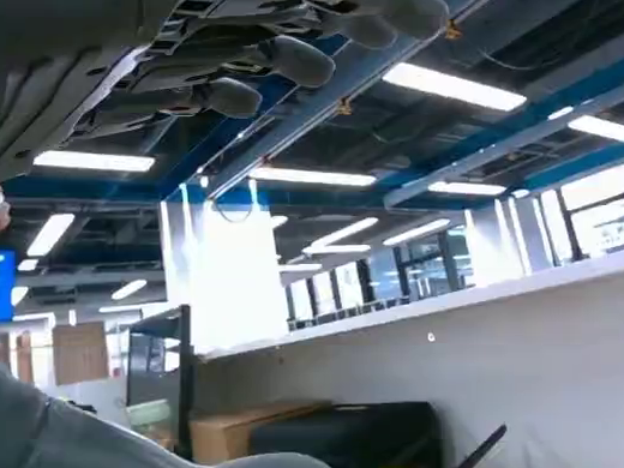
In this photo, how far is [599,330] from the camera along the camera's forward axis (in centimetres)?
56.9

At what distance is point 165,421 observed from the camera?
41.39 inches

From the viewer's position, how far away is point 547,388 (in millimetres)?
617

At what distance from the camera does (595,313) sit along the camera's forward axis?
57.2cm

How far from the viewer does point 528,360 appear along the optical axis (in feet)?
2.101
